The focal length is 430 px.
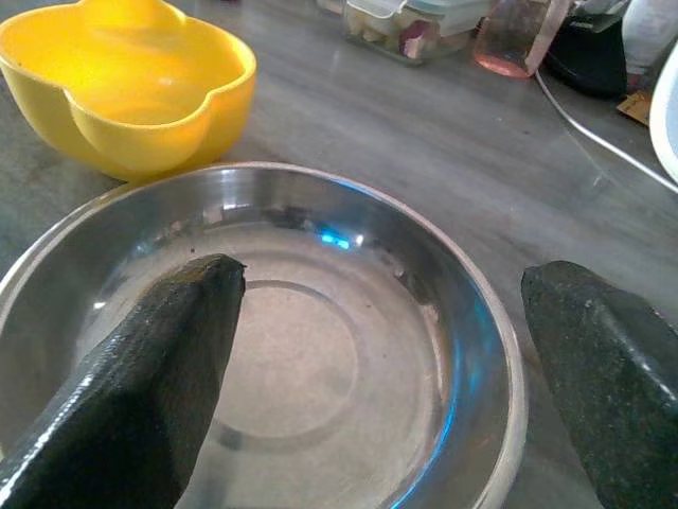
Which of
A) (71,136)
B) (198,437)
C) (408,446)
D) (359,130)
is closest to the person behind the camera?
(198,437)

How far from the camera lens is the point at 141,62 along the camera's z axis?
0.238 m

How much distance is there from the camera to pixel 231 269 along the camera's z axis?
0.091 metres

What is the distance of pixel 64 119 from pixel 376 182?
0.166 metres

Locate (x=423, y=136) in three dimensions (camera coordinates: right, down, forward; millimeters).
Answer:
(67, -86, 328)

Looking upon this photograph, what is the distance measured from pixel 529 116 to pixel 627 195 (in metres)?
0.118

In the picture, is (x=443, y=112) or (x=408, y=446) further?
(x=443, y=112)

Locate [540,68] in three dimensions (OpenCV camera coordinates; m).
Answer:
(0.242, -0.212, 0.500)

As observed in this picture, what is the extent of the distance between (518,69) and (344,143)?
28.1cm

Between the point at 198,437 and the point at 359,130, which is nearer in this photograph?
the point at 198,437

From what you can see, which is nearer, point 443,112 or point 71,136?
point 71,136

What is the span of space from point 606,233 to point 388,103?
19.1cm

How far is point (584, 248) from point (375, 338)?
0.170 m

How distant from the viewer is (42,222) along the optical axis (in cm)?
19.4

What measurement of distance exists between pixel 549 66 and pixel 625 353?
1.747 feet

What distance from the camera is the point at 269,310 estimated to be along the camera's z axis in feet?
0.580

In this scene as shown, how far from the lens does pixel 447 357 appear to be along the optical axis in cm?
17.1

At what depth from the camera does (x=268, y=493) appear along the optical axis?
0.423 ft

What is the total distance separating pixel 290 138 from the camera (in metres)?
0.285

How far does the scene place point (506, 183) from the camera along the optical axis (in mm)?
304

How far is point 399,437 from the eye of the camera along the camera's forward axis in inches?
5.84

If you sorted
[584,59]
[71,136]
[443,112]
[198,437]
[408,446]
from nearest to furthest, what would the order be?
[198,437]
[408,446]
[71,136]
[443,112]
[584,59]

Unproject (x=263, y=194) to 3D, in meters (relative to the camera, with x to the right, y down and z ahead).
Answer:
(-0.033, -0.024, 0.195)
